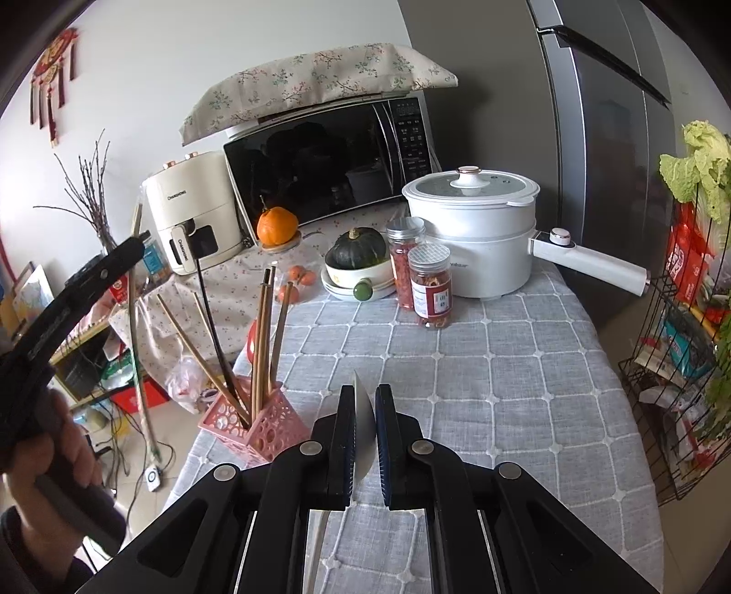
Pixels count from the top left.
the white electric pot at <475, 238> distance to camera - 367 mm.
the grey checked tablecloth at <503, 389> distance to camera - 310 mm.
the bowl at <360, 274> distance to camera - 460 mm.
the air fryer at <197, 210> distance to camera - 543 mm.
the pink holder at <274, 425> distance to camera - 257 mm.
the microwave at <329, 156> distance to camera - 525 mm.
